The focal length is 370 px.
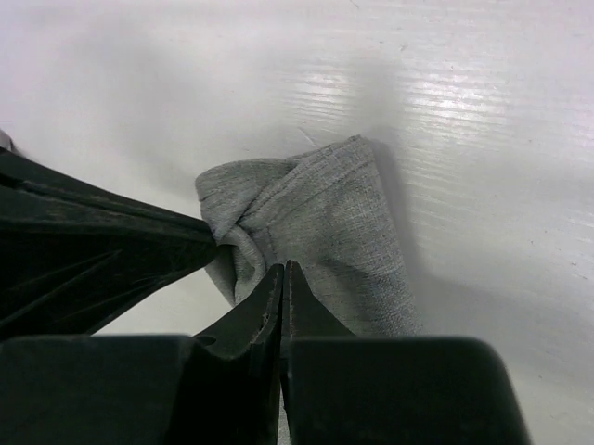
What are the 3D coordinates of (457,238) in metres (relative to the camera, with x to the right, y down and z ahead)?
(0.066, 0.006, 0.152)

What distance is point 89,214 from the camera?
0.118 meters

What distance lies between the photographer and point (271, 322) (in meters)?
0.087

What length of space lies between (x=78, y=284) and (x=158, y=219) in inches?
1.36

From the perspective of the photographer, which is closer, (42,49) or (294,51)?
(294,51)

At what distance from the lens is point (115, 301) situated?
0.137m

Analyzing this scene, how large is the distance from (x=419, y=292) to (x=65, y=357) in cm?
15.2

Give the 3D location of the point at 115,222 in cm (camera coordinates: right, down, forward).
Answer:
(-6.2, -0.1, 12.3)

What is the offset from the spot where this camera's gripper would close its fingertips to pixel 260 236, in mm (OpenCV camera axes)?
(-13, -14, 21)

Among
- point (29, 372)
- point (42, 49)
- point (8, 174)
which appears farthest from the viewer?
point (42, 49)

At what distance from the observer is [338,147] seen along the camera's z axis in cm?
15.3

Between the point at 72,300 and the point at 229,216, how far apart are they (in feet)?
0.216

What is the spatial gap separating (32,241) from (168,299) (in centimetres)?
15.8

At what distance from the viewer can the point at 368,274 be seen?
0.156 metres

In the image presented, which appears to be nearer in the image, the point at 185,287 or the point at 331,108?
the point at 331,108

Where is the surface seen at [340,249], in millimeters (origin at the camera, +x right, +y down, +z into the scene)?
(18, 11, 159)

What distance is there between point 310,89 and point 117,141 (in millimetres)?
163

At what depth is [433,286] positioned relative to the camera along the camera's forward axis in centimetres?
16.0

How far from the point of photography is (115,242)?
125 mm

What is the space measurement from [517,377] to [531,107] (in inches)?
4.18

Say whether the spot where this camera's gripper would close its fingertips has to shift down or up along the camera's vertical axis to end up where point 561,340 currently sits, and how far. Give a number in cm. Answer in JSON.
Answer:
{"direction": "down", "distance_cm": 2.5}

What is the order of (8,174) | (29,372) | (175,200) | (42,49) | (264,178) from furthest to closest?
(42,49) → (175,200) → (264,178) → (8,174) → (29,372)

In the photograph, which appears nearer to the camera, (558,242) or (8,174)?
(8,174)

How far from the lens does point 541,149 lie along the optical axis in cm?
13.2

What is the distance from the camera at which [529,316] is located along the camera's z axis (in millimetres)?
142

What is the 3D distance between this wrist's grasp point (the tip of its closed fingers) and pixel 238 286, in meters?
0.037

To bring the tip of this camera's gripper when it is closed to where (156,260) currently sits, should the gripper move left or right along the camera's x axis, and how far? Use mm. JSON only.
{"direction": "left", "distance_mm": 49}
